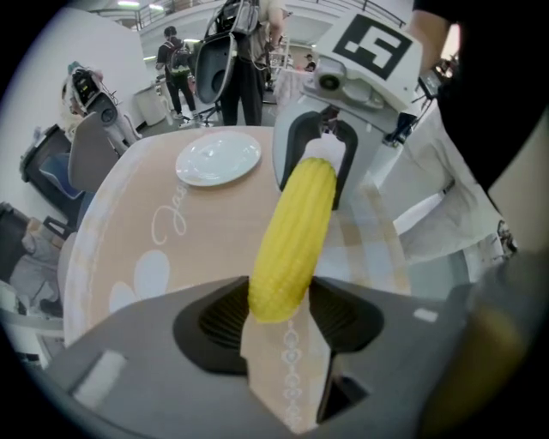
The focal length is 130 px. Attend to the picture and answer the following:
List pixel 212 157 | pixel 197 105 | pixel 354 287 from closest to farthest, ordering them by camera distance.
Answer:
pixel 354 287, pixel 212 157, pixel 197 105

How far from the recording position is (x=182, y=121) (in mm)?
1708

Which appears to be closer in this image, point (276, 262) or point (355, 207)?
point (276, 262)

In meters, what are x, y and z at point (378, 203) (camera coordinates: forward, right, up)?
(0.191, 0.183, 0.018)

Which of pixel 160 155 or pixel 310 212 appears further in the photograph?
pixel 160 155

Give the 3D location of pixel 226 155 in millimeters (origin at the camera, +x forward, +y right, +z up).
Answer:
(213, -88, 106)

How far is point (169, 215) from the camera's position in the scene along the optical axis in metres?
0.15

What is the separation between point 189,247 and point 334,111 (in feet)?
0.74

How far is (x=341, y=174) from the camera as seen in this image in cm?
11.9

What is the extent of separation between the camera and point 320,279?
10.3cm

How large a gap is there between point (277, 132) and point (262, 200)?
0.287ft

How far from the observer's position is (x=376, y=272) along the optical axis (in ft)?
0.44

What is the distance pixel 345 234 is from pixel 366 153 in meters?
0.10

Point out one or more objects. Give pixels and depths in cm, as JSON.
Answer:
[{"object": "cob", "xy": [295, 237], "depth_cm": 10.5}]

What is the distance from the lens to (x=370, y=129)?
0.10 m

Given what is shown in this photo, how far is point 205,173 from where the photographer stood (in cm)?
18.9

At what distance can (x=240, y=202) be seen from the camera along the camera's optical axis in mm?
170

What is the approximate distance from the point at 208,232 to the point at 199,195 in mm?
61
